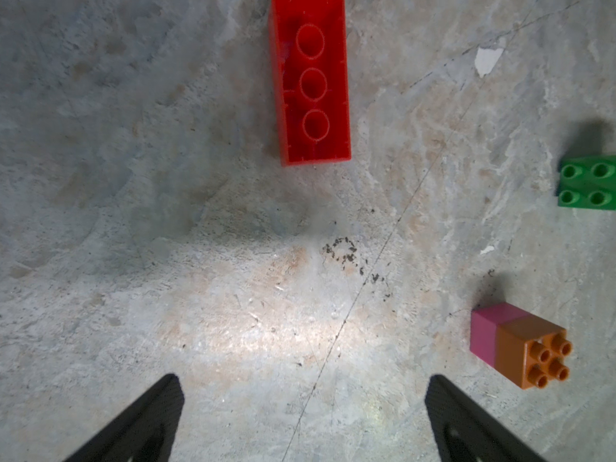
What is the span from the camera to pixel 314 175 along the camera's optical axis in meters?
0.148

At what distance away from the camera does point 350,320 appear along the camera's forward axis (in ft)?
0.551

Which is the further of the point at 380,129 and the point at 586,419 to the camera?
the point at 586,419

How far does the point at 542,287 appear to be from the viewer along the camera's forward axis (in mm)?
204

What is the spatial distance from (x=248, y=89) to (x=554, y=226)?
232 mm

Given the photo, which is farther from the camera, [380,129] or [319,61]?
[380,129]

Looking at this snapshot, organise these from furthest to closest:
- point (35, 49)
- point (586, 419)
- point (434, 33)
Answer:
point (586, 419) → point (434, 33) → point (35, 49)

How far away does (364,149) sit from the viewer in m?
0.152

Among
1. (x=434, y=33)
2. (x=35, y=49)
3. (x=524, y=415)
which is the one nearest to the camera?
(x=35, y=49)

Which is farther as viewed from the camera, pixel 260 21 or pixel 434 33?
pixel 434 33

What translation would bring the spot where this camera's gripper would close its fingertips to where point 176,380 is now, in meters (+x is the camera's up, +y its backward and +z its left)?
(0.003, 0.005, 0.045)

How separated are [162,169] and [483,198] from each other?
0.197 meters

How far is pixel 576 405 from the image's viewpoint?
0.238 meters

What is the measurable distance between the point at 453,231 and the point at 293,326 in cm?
12.1

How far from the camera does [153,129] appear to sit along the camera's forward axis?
0.411 ft

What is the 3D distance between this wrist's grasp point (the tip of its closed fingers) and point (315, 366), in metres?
0.080

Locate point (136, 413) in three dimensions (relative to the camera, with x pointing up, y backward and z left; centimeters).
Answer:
(-4.8, -7.0, 4.8)

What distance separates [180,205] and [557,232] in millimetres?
262

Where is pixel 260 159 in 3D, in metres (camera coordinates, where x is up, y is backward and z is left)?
(0.035, -0.139, 0.026)

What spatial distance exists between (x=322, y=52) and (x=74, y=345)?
0.600 ft

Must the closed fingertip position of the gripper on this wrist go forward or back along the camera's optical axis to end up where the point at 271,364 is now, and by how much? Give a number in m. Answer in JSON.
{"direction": "forward", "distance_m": 0.065}

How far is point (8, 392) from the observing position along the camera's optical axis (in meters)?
0.127

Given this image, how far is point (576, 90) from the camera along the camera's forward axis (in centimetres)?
18.1

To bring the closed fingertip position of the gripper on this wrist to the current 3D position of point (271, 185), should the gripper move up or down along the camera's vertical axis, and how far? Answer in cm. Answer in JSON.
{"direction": "up", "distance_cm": 7.5}

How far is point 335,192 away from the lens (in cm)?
15.2

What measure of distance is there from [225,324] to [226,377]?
3.3 cm

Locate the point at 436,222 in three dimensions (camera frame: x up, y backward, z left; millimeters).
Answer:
(5, -171, -84)
